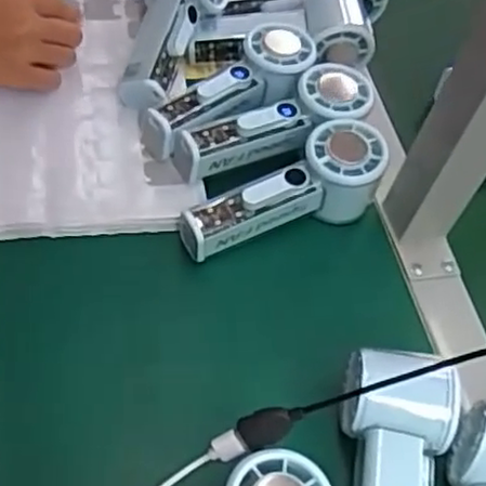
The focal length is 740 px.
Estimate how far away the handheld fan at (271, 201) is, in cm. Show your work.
Opposite edges: (193, 262), (385, 139)
Physical size ≈ 16.2 cm
Size in the image = √((385 - 193)² + (262 - 139)²) = 228 px
Distance from the camera = focal length · physical size / size in the image = 740 · 16.2 / 228 = 52.6 cm
